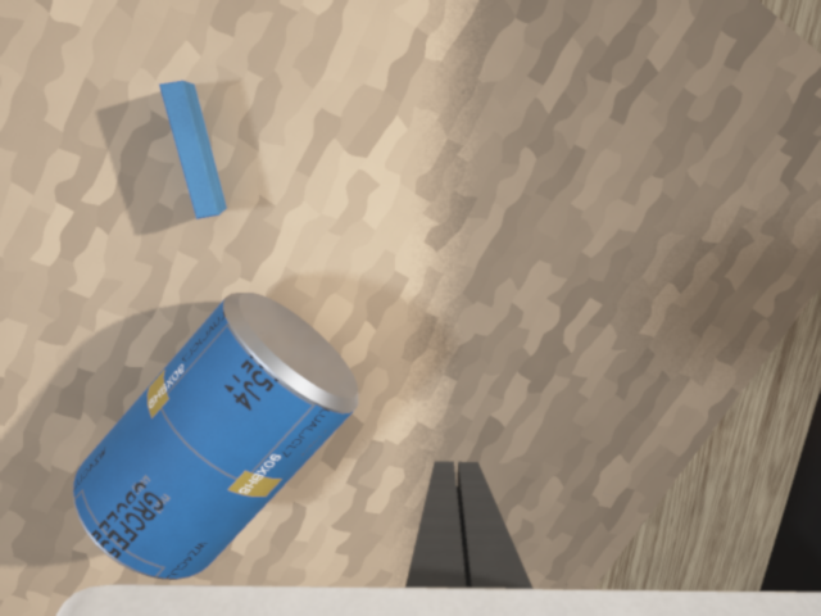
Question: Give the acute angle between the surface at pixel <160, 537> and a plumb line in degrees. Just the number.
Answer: 87

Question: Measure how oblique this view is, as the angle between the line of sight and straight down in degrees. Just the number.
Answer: 20

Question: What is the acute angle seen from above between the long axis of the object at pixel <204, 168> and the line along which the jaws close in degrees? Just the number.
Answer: 81

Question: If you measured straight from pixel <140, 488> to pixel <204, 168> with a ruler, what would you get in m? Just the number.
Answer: 0.130

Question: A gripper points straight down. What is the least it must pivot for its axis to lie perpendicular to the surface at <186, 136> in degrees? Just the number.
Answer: 0

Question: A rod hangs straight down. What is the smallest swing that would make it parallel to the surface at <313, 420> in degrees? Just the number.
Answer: 62

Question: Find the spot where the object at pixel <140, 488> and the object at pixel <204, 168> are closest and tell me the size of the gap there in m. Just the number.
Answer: 0.034

